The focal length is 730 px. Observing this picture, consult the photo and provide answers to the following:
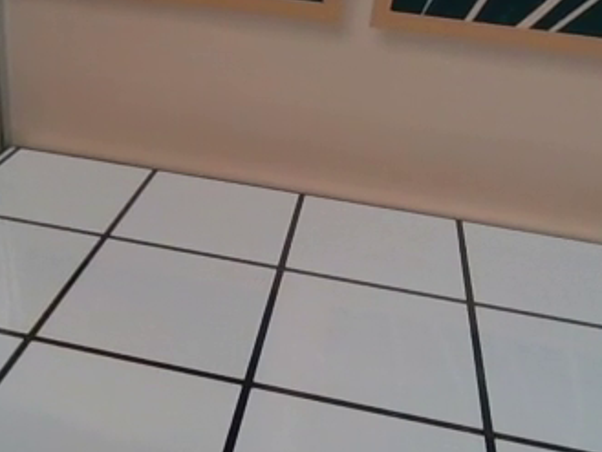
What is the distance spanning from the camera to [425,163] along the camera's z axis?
50.9cm

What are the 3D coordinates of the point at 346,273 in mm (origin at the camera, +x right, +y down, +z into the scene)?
(24, 26, 400)

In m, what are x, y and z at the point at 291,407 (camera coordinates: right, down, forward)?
(-0.004, 0.075, 0.297)

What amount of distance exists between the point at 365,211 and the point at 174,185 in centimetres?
12.4

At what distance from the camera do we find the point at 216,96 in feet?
1.654

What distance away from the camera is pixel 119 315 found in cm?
33.7

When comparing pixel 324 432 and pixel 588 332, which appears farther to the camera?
pixel 588 332

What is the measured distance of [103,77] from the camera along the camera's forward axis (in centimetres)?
50.7

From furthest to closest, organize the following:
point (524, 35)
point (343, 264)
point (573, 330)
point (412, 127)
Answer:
1. point (412, 127)
2. point (524, 35)
3. point (343, 264)
4. point (573, 330)

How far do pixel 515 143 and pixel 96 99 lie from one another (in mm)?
287

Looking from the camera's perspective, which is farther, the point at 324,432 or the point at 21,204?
the point at 21,204

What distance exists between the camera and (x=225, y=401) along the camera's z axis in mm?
293

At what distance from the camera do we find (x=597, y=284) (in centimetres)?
42.7

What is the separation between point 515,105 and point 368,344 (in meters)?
0.218

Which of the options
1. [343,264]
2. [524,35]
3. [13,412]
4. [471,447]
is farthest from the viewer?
[524,35]

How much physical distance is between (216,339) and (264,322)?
0.092 feet

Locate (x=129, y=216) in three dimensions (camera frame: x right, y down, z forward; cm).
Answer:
(-10.3, -0.6, 42.6)

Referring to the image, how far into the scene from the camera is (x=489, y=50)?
47.4 centimetres

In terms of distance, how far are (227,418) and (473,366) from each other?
121mm

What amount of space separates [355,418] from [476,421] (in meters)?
0.051

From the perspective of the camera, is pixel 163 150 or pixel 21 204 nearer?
pixel 21 204

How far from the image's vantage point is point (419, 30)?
0.473 m

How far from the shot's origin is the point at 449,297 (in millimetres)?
393
